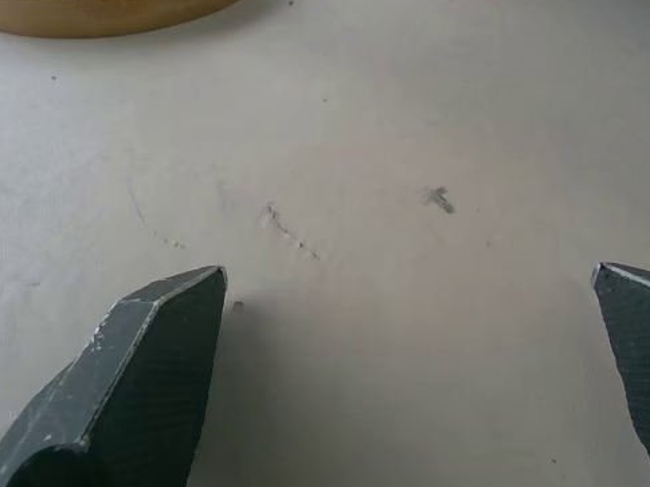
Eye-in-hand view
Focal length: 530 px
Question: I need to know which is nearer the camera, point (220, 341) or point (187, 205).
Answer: point (220, 341)

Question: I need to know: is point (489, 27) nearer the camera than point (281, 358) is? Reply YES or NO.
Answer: NO

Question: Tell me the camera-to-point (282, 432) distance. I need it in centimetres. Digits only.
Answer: 9.2

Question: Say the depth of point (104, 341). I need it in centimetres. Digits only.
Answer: 7.0

